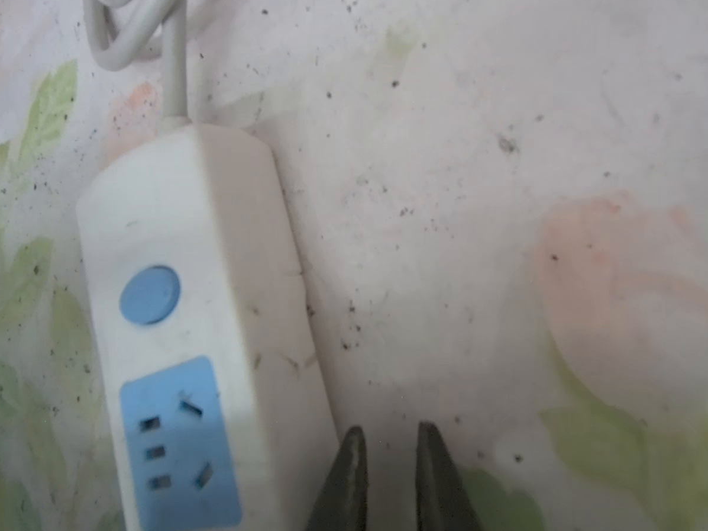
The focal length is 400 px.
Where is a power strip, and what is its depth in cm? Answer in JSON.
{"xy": [222, 425], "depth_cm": 8.6}
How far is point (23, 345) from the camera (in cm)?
17.1
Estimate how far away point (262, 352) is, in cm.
9.1
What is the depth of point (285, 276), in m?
0.107
